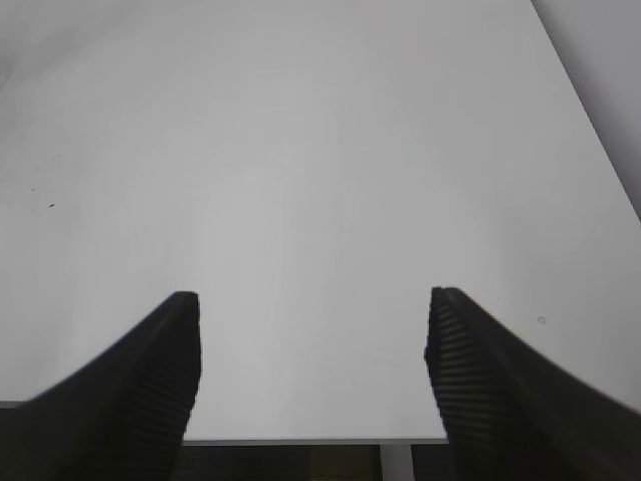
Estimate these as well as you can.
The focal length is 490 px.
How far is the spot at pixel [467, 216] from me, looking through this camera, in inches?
The depth is 16.9 inches.
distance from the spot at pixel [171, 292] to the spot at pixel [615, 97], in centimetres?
Roughly 47.7 centimetres.
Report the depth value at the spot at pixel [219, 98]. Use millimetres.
Approximately 504 millimetres.
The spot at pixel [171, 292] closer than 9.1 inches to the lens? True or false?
False
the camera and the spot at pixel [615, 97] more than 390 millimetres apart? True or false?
True
